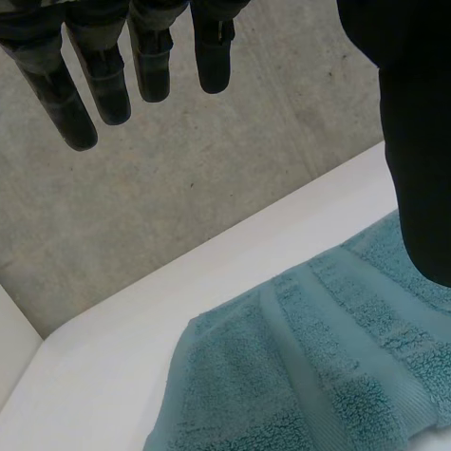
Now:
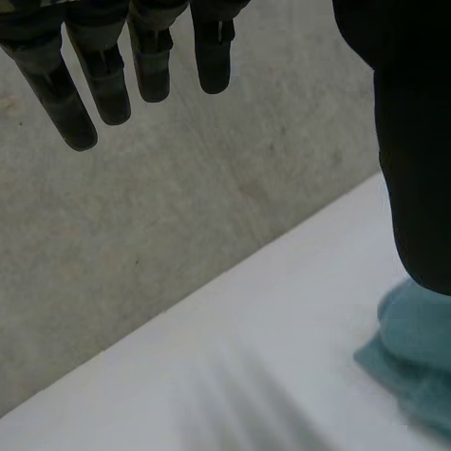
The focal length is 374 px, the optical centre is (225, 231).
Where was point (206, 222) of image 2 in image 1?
[260, 149]
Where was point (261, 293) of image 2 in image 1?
[316, 212]
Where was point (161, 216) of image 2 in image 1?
[216, 141]
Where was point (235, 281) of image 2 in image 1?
[288, 206]
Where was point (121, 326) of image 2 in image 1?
[174, 247]
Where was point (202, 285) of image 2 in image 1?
[254, 213]
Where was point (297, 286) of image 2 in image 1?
[354, 202]
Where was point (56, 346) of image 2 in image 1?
[114, 261]
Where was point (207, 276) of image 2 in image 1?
[259, 204]
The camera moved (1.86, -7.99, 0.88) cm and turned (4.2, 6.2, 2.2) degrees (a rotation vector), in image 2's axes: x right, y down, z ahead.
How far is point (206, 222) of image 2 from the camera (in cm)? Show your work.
Same point in image 1: (260, 149)
Lens distortion: small
Without the rotation = (260, 149) rotated by (-4.2, -6.2, -2.2) degrees = (217, 177)
Shift in y = 177 - 222 = -45 px
Pixels from centre = 177 - 231 = -54 px
Depth = (focal length × move down - pixels from centre × move ahead) / shift = (374 × (-7.99) - (-54) × 0.88) / (-45) = (-2988.26 - (-47.52)) / (-45) = -2940.74 / (-45) = 65.3 cm
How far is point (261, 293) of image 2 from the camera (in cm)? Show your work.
Same point in image 1: (316, 212)
Lens distortion: small
Without the rotation = (316, 212) rotated by (-4.2, -6.2, -2.2) degrees = (274, 237)
Shift in y = 237 - 293 = -56 px
Pixels from centre = 237 - 231 = 6 px
Depth = (focal length × move down - pixels from centre × move ahead) / shift = (374 × (-7.99) - 6 × 0.88) / (-56) = (-2988.26 - 5.28) / (-56) = -2993.54 / (-56) = 53.5 cm
